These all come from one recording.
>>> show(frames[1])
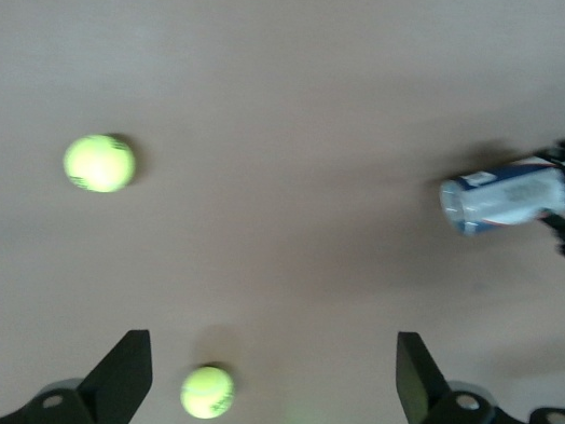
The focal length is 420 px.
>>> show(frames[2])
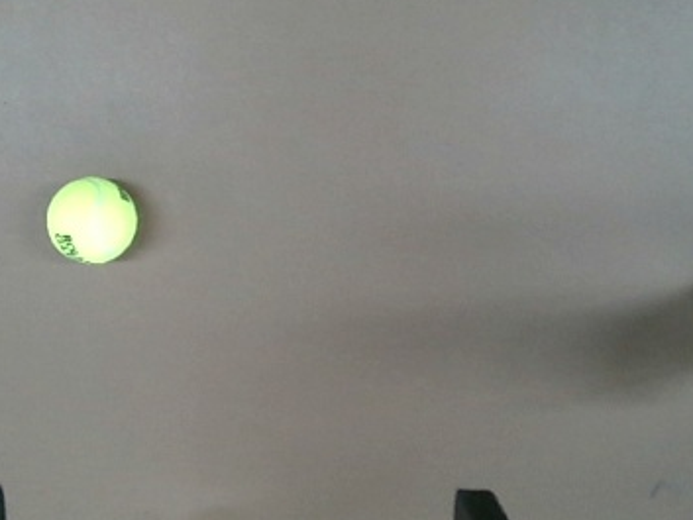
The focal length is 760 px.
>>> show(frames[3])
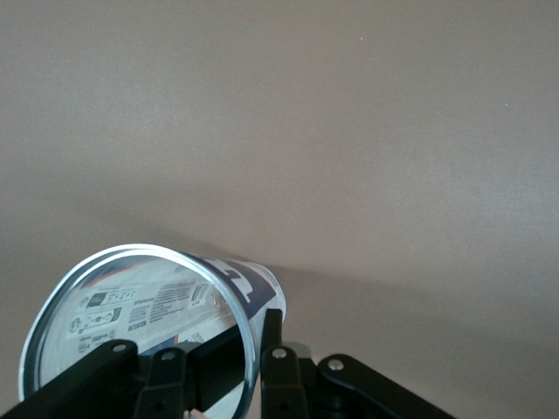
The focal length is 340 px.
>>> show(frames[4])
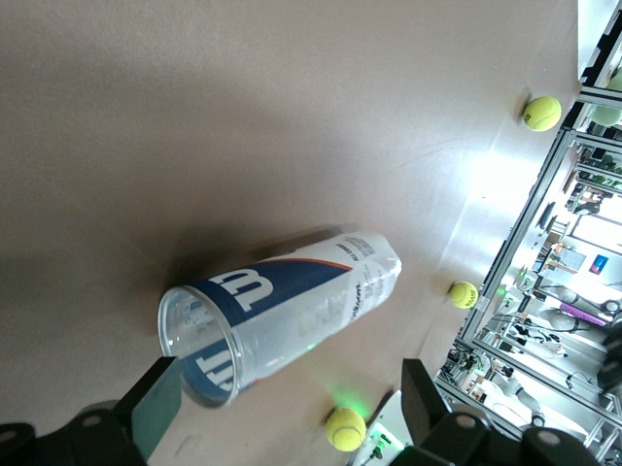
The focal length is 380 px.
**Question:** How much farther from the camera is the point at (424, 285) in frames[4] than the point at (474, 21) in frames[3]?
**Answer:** 46.4 centimeters

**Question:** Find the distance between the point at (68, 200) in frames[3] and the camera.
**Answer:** 32.6 centimeters

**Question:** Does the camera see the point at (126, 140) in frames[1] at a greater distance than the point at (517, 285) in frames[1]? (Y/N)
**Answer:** N

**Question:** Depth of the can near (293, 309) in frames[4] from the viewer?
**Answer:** 23.7 centimeters

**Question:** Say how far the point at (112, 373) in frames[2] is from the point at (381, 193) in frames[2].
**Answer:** 27.5 centimeters

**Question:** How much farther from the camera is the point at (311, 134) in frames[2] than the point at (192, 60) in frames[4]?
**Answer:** 43.7 centimeters

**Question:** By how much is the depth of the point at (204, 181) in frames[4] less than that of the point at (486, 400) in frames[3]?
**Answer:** 7.4 centimeters

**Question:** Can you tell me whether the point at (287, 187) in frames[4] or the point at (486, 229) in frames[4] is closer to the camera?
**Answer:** The point at (287, 187) in frames[4]

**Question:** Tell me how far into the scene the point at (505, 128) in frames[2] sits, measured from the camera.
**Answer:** 64.0 centimeters

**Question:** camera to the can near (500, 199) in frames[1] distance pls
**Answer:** 49.3 centimeters

